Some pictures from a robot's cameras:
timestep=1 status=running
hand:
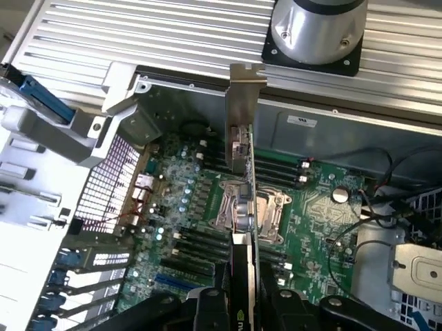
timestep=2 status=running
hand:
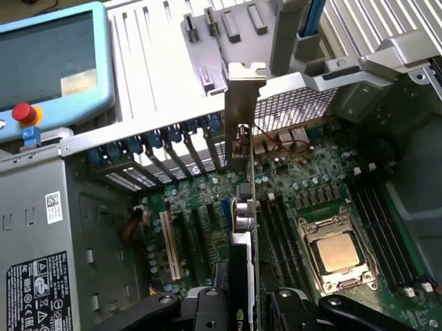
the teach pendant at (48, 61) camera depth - 17 in
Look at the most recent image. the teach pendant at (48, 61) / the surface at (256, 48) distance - 14 in
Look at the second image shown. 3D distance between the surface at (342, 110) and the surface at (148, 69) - 12 in
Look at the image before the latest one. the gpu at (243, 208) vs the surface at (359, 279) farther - The surface at (359, 279)
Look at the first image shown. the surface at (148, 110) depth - 12 in
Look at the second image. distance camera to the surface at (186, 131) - 11 in
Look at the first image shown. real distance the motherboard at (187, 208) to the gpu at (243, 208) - 10 in
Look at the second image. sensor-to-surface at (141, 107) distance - 17 in
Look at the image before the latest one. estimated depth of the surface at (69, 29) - 21 in
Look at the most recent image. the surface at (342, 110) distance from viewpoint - 13 in
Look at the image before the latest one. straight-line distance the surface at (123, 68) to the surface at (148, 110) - 2 in
